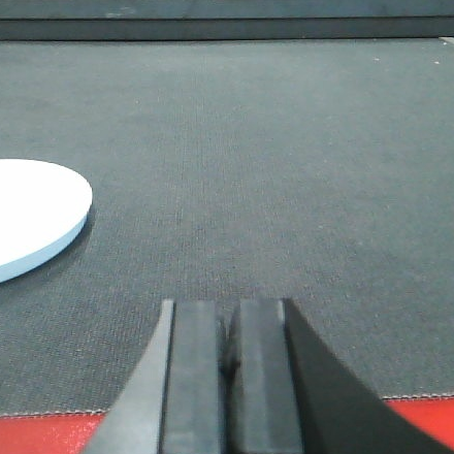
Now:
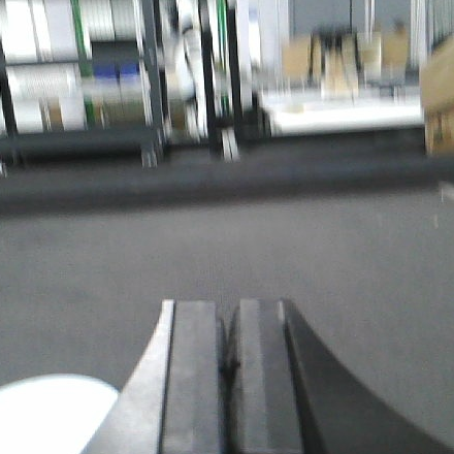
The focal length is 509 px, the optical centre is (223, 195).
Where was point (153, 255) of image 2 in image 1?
[127, 77]
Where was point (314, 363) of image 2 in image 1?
on the gripper
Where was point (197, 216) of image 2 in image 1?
[178, 49]
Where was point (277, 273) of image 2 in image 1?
[263, 96]
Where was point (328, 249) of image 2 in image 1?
[320, 79]
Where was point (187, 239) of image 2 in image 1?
[165, 67]
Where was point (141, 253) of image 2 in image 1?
[114, 75]
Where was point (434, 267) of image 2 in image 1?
[435, 95]
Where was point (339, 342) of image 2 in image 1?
[328, 150]
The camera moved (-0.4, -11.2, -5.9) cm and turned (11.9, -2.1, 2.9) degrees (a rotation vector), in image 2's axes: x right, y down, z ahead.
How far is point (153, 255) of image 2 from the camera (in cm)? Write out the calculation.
Same point in image 1: (127, 77)
Lens distortion: small
Corrected for the turn = (127, 77) rotated by (-11.9, 2.1, -2.9) degrees = (145, 189)
Disparity in y = 189 - 255 = -66 px
Pixels from centre = 189 - 195 = -6 px
Depth = (focal length · move down - pixels from centre · move ahead) / disparity = (509 · (-11.2) - (-6) · (-5.9)) / (-66) = (-5700.8 - 35.4) / (-66) = -5736.2 / (-66) = 86.9 cm
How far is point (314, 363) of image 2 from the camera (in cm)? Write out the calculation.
Same point in image 1: it moves with the camera, so can't triangulate
Estimated depth ≈ 9.1 cm
